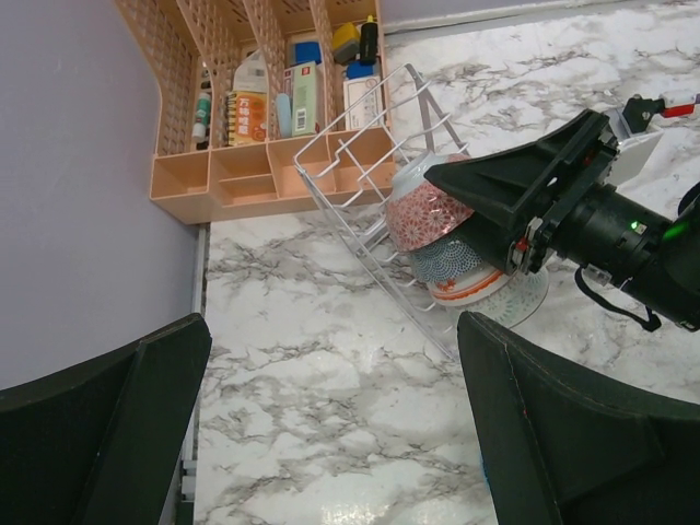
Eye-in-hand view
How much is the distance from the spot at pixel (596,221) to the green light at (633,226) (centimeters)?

Somewhere around 2 cm.

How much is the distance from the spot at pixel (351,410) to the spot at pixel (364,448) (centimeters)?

Somewhere around 5 cm.

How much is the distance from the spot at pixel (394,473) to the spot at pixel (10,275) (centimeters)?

Somewhere around 44 cm.

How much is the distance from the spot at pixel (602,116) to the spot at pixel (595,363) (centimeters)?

Somewhere around 32 cm.

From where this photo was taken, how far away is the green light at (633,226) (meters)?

Depth: 0.28 m.

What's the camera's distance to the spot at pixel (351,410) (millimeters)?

531 mm, roughly.

